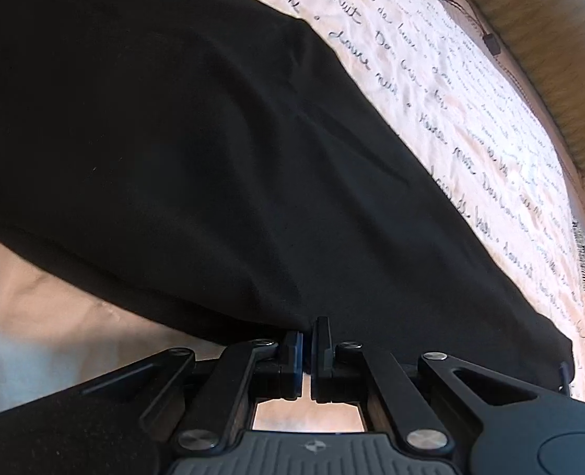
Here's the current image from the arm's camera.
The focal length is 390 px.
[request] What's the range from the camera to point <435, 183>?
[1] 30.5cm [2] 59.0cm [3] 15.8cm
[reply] [1] 30.5cm
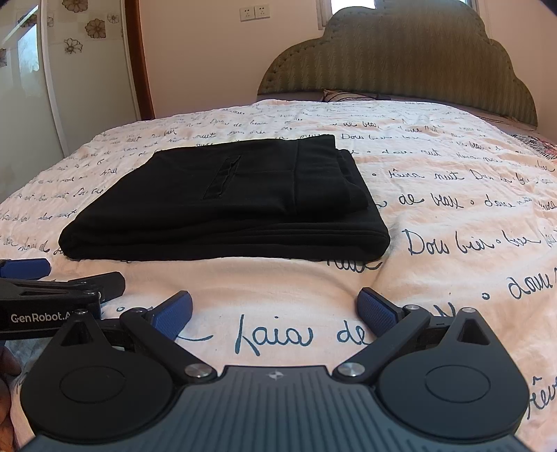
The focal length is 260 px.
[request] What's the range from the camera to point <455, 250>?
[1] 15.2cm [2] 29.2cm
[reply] [1] 15.2cm
